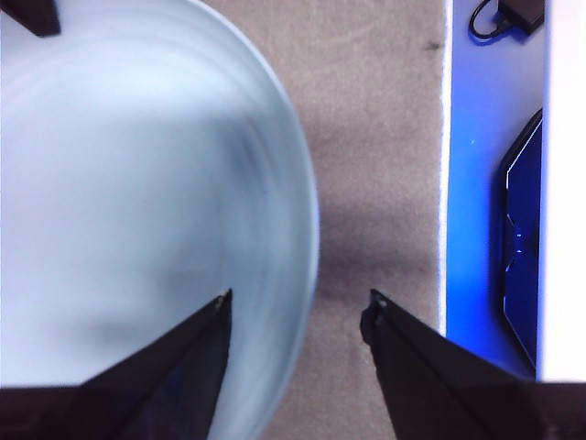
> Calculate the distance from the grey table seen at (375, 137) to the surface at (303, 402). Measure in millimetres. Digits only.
176
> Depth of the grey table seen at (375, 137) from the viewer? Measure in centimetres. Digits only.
25.5
